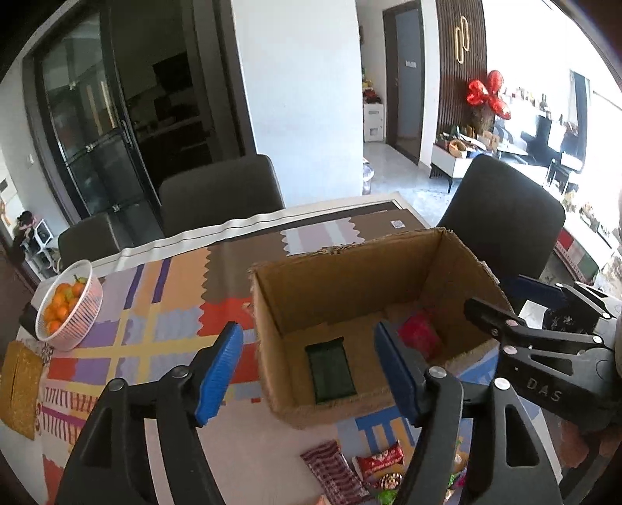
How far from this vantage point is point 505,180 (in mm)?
497

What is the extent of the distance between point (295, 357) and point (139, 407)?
26.4cm

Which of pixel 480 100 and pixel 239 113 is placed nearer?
pixel 239 113

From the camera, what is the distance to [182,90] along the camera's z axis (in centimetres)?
209.0

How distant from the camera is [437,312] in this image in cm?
30.5

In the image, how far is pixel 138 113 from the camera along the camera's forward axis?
2.092 m

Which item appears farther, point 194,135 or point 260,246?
point 194,135

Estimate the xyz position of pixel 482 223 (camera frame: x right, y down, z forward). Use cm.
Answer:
(54.3, -12.6, 59.1)

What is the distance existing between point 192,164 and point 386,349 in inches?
137.24

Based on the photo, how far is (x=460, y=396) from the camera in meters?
0.060

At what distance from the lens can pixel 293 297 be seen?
11.03 inches

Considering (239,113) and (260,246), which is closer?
(260,246)

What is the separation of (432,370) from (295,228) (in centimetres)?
48.0

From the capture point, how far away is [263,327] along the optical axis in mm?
211

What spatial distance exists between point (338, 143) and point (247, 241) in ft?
3.264

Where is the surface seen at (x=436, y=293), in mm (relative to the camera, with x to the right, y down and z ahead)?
(180, 41, 301)

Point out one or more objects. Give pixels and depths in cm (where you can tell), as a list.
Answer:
- dark green snack pack (329, 374): 27.7 cm
- open cardboard box (342, 272): 26.6 cm
- yellow box (21, 389)
- pink-red pack (420, 337): 27.7 cm

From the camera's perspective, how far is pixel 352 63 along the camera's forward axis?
0.889 m
